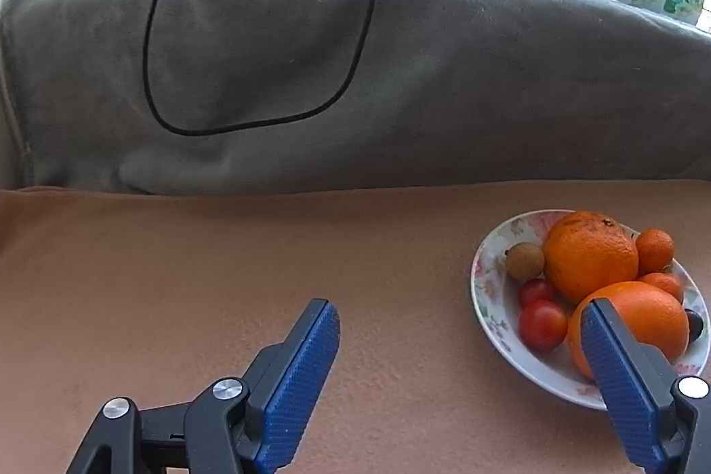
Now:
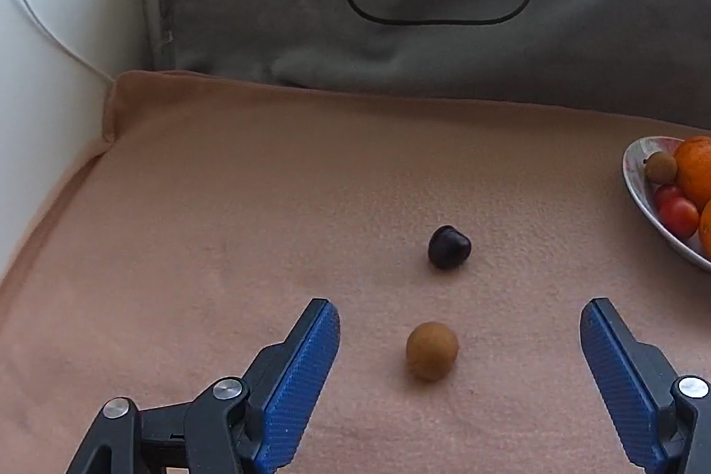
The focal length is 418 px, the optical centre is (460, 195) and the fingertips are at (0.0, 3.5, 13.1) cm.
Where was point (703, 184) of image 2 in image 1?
[577, 279]
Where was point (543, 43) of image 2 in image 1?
[378, 125]
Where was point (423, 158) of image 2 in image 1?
[254, 273]
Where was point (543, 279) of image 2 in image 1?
[366, 420]
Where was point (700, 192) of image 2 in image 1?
[574, 288]
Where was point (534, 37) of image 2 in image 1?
[366, 119]
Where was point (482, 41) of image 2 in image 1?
[308, 130]
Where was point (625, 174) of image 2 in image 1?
[473, 282]
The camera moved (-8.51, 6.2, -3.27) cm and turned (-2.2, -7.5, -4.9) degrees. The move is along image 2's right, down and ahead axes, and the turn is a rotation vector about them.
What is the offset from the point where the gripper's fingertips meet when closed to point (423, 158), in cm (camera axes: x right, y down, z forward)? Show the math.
In image 1: (254, 273)
Lens distortion: too large to triangulate
Depth ≈ 31.7 cm
Right of the camera = (x − centre x) × depth / focal length = (423 − 460) × 31.7 / 418 = -2.8 cm
Down from the camera = (y − centre y) × depth / focal length = (158 − 195) × 31.7 / 418 = -2.8 cm
Offset = (right, down, depth) − fingertips = (-2.8, -2.8, 31.7) − (0.0, 3.5, 13.1) = (-2.8, -6.3, 18.6) cm
Between the fingers? no
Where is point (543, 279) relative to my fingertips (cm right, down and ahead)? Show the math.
In image 1: (366, 420)
Lens distortion: too large to triangulate
Depth ≈ 24.4 cm
Right of the camera ≈ 5.0 cm
Down from the camera ≈ 5.0 cm
Offset = (right, down, depth) − fingertips = (5.0, 5.0, 24.4) − (0.0, 3.5, 13.1) = (5.0, 1.5, 11.3) cm
Between the fingers? no
